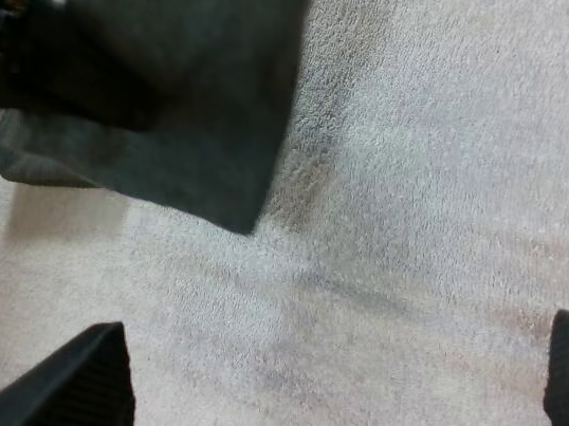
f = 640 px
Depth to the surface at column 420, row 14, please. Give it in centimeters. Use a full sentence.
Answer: The estimated depth of the surface at column 420, row 14 from the camera is 41.5cm.
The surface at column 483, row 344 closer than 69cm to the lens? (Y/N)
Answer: Y
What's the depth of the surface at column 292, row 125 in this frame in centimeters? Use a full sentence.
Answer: The estimated depth of the surface at column 292, row 125 from the camera is 44.9cm.
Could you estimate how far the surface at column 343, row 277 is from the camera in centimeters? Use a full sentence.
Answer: The distance from the camera to the surface at column 343, row 277 is 40.0cm.
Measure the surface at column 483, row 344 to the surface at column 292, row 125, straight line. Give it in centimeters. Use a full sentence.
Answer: In the real scene, the surface at column 483, row 344 and the surface at column 292, row 125 are separated by 19.7cm, point to point.
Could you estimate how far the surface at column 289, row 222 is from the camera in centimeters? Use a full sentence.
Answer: The distance from the camera to the surface at column 289, row 222 is 43.1cm.
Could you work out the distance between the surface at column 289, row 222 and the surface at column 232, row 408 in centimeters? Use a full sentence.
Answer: The distance from the surface at column 289, row 222 to the surface at column 232, row 408 is 12.7cm.
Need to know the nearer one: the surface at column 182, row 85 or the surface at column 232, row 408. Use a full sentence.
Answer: Between the surface at column 182, row 85 and the surface at column 232, row 408, the lens is nearest to the surface at column 182, row 85.
